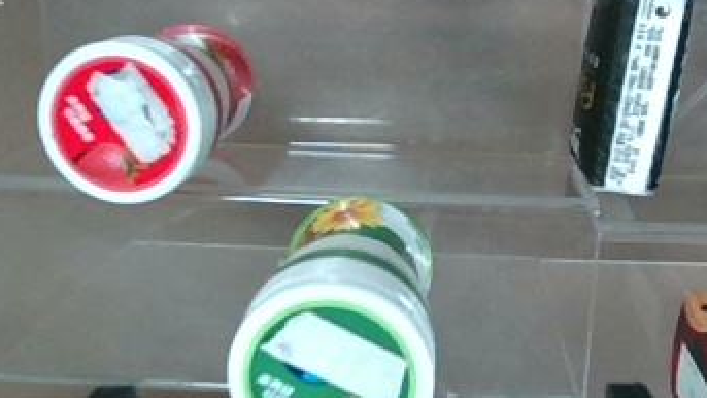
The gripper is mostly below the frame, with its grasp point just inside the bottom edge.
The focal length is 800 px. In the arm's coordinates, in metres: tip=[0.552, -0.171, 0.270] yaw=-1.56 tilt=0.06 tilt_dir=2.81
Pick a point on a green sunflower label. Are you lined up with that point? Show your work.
Green sunflower label: at (332, 370)
Where the gripper would land: (394, 282)
Error right in the image ~ -0.015 m
Error up in the image ~ -0.020 m
Image right, in the arm's axes = (cos(yaw), sin(yaw)) = (cos(-1.56), sin(-1.56)) = (0.011, -1.000)
Image up, in the arm's axes = (-sin(yaw), cos(yaw)) = (1.000, 0.011)
Move = error right * image right + error up * image up = -0.015 * (0.011, -1.000) + (-0.020) * (1.000, 0.011) = (-0.020, 0.015) m
Goal = tip + move = (0.552, -0.171) + (-0.020, 0.015) = (0.532, -0.156) m
Distance to move = sqrt((-0.020)**2 + 0.015**2) = 0.025 m
Lined up (within 0.02 m)? 0.025 >= 0.02, so no
